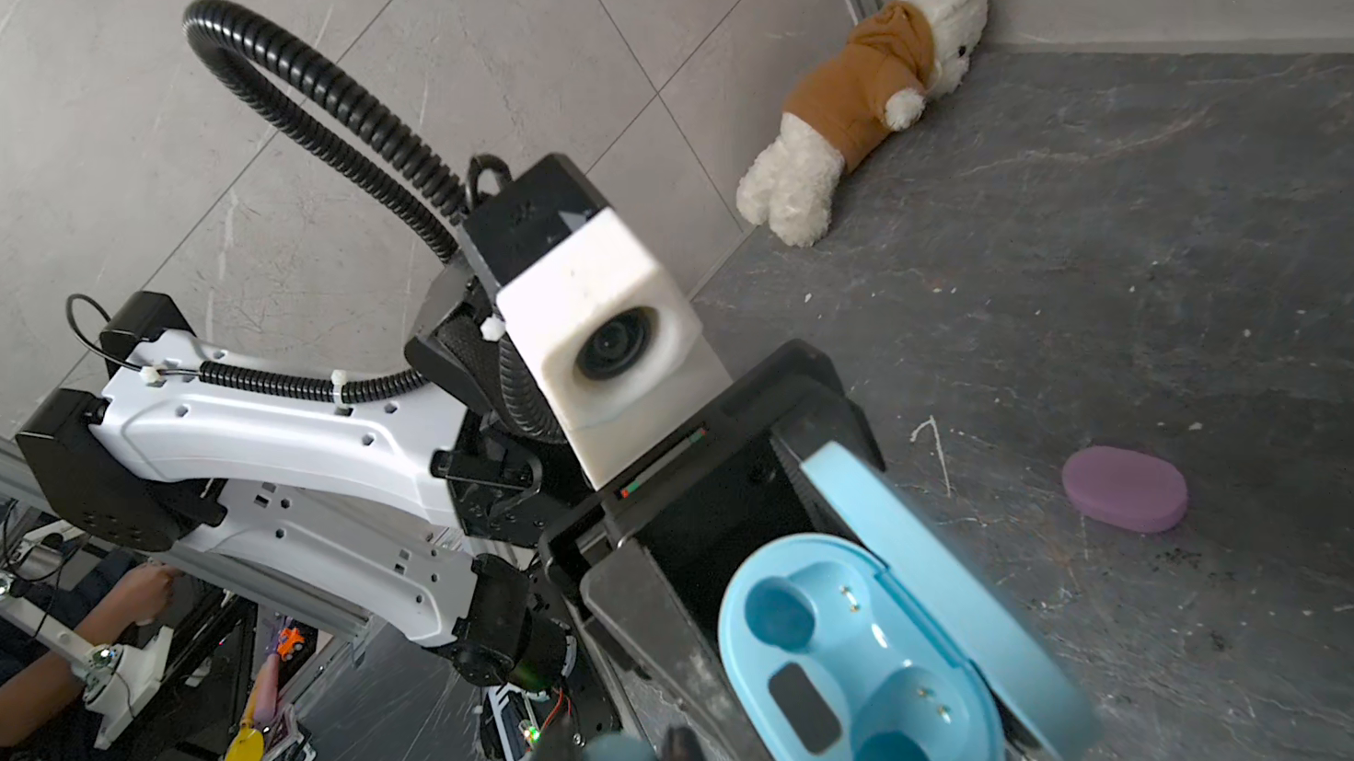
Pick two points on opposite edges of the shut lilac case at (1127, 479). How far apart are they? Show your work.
True span ~ 4.6 cm
Edges: (1113, 525), (1136, 451)
Span in pixels = sqrt((1136 - 1113)**2 + (525 - 451)**2) = 77 px
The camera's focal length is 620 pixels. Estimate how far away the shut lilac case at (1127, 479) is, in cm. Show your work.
Distance = focal length * true span / span in pixels = 620 * 4.6 / 77 = 37.0 cm
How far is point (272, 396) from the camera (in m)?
0.337
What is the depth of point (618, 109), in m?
0.723
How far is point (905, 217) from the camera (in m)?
0.622
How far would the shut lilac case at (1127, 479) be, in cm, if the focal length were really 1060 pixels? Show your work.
Distance = focal length * true span / span in pixels = 1060 * 4.6 / 77 = 63.3 cm
